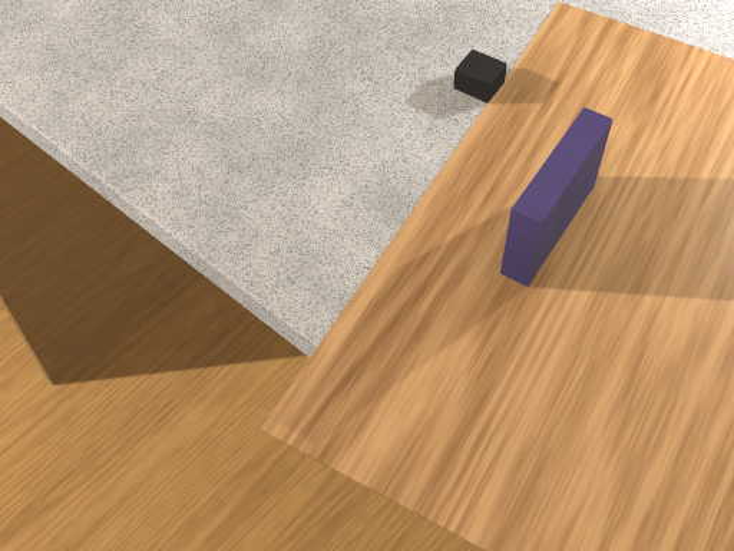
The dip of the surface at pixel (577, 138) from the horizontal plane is 0°.
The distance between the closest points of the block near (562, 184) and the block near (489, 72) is 10.0 centimetres.
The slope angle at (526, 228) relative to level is 90°.
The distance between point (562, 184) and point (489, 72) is 18.0 centimetres.
